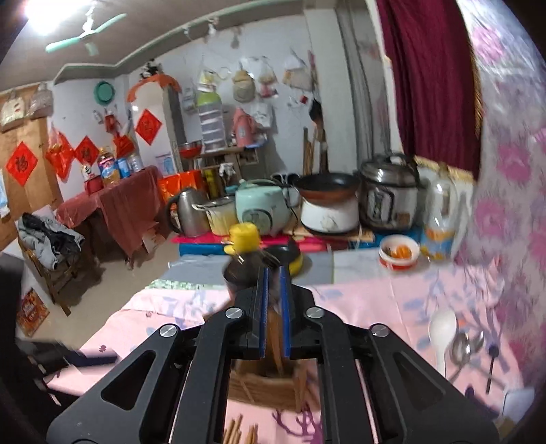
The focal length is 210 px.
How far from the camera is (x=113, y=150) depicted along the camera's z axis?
2.051 metres

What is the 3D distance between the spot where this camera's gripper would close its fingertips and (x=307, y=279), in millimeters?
474

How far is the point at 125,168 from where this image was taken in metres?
1.475

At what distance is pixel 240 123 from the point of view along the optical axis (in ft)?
5.890

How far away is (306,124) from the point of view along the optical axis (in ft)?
6.763

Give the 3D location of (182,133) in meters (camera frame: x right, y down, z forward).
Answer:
(-1.089, -1.008, 2.199)

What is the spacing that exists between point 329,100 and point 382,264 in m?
1.791

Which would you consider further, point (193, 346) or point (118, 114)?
point (118, 114)

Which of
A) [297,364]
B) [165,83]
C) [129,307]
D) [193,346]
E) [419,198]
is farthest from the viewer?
[165,83]

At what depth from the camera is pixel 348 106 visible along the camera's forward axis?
174.1 centimetres

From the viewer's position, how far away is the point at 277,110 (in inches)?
80.10

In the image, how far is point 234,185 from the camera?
2.001 metres

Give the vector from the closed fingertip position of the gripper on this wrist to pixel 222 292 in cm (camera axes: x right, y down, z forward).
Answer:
(-13.9, 16.2, 40.1)

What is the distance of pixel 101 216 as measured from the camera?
1.241 metres

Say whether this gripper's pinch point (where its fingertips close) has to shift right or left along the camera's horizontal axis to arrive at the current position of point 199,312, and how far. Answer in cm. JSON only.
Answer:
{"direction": "left", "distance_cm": 18.6}

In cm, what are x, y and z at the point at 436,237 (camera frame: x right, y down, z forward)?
(45.2, 5.4, 45.2)

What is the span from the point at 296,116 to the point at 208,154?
0.990 meters

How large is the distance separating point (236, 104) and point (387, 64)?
168.7cm

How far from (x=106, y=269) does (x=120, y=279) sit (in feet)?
1.201

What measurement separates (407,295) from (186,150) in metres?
2.019

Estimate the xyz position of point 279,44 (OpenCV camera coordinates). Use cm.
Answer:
(6.7, -183.8, 167.2)

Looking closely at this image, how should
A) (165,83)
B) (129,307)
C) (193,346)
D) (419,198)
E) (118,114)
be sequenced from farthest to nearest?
(118,114) > (165,83) > (419,198) > (129,307) > (193,346)

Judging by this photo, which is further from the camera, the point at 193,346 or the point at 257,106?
the point at 257,106

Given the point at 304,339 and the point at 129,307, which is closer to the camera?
the point at 304,339

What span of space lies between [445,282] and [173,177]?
208.6 centimetres

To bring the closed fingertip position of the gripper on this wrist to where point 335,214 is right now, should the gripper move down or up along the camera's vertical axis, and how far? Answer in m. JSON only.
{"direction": "up", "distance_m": 0.048}

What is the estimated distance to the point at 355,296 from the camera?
17.25 inches
